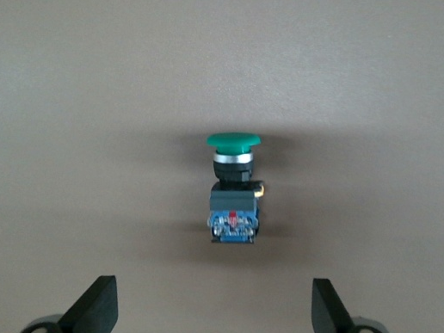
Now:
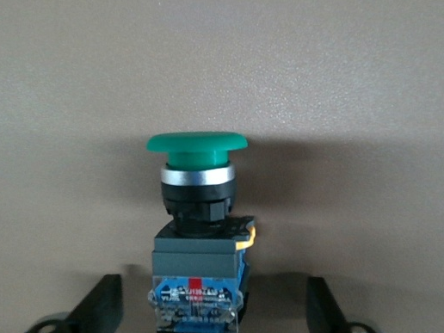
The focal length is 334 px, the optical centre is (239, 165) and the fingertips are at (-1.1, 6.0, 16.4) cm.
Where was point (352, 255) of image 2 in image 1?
[326, 206]
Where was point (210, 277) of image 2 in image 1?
[240, 211]
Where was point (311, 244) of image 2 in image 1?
[297, 197]
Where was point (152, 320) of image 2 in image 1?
[208, 235]
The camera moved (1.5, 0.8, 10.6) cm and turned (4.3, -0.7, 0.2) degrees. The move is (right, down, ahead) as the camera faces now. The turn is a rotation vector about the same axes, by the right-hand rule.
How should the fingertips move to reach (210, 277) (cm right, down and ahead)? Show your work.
Match in image 1: (240, 211)
Lens distortion: small
With the camera's turn undone = (240, 211) rotated by (-4.3, 0.7, -0.2) degrees = (244, 237)
Shift in y = 237 - 277 = -40 px
Pixels from centre = 237 - 165 = 72 px
Depth = (focal length * move down - pixels from centre * move ahead) / shift = (334 * 0.8 - 72 * 10.6) / (-40) = (267.2 - 763.2) / (-40) = -496 / (-40) = 12.4 cm
Right of the camera = (x - centre x) * depth / focal length = (210 - 239) * 12.4 / 334 = -1.1 cm
Down from the camera = (y - centre y) * depth / focal length = (277 - 165) * 12.4 / 334 = 4.2 cm
Offset = (right, down, depth) - fingertips = (-1.1, 4.2, 12.4) - (-1.1, 6.0, 16.4) = (0.0, -1.8, -4.0) cm
Between the fingers? no
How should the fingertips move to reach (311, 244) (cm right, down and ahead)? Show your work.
Match in image 1: (297, 197)
Lens distortion: small
With the camera's turn undone = (297, 197) rotated by (-4.3, 0.7, -0.2) degrees = (302, 222)
Shift in y = 222 - 244 = -22 px
Pixels from centre = 222 - 165 = 57 px
Depth = (focal length * move down - pixels from centre * move ahead) / shift = (334 * 0.8 - 57 * 10.6) / (-22) = (267.2 - 604.2) / (-22) = -337 / (-22) = 15.3 cm
Right of the camera = (x - centre x) * depth / focal length = (311 - 239) * 15.3 / 334 = 3.3 cm
Down from the camera = (y - centre y) * depth / focal length = (244 - 165) * 15.3 / 334 = 3.6 cm
Offset = (right, down, depth) - fingertips = (3.3, 3.6, 15.3) - (-1.1, 6.0, 16.4) = (4.4, -2.4, -1.1) cm
Between the fingers? no
